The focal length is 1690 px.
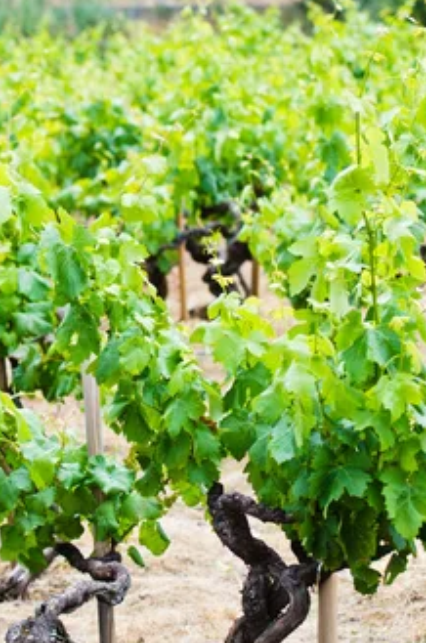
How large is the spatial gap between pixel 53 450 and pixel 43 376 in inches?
44.0

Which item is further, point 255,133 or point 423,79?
point 255,133

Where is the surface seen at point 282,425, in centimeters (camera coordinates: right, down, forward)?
(15, 22, 357)

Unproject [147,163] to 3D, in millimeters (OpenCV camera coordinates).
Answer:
(-176, -425, 4531)

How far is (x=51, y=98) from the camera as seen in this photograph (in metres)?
9.80

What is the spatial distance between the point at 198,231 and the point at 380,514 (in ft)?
16.1

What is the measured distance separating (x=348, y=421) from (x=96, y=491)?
30.1 inches

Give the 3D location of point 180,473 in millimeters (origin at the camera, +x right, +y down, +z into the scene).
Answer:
(-75, 354, 3905)

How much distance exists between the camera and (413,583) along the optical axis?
6.11 m

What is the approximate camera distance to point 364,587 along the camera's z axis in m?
3.86

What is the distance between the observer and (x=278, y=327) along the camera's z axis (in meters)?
9.31

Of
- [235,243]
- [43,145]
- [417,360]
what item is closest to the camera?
[417,360]

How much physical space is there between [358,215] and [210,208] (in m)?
5.87

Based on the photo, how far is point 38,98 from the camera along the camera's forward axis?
9249mm

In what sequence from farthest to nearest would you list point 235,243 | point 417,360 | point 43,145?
point 235,243
point 43,145
point 417,360

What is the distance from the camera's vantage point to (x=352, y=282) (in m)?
3.70

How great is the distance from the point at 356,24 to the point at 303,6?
64.4 feet

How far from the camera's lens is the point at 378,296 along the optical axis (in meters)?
3.69

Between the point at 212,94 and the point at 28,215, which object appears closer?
the point at 28,215

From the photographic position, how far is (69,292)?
3900 millimetres

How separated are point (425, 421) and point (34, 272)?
145 cm

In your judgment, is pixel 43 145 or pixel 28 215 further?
pixel 43 145

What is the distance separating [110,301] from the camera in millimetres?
3956
